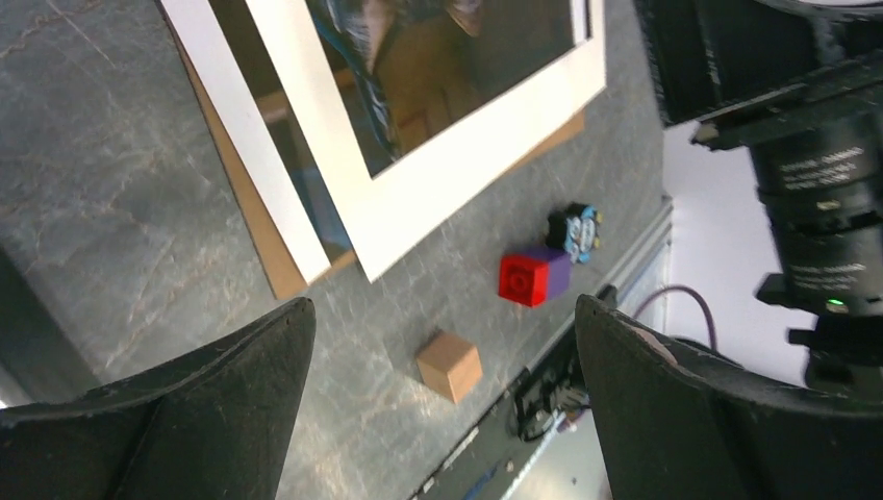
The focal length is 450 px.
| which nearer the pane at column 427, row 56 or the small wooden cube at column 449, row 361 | pane |
